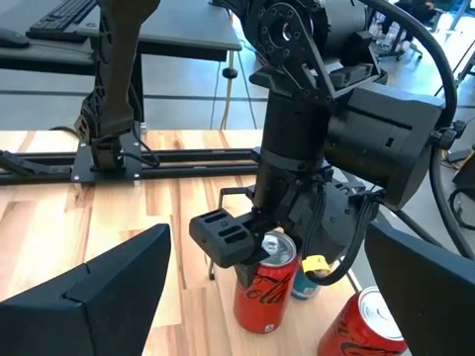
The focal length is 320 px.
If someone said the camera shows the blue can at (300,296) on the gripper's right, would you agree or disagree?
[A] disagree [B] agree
[B]
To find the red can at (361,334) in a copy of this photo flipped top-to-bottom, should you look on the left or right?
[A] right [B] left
[A]
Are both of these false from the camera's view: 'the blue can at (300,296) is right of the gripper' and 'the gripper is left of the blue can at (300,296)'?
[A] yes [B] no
[B]
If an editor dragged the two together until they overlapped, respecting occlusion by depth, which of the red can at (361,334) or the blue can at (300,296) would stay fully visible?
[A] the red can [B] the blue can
[A]
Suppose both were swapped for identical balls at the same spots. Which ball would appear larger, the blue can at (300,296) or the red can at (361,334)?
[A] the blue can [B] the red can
[B]
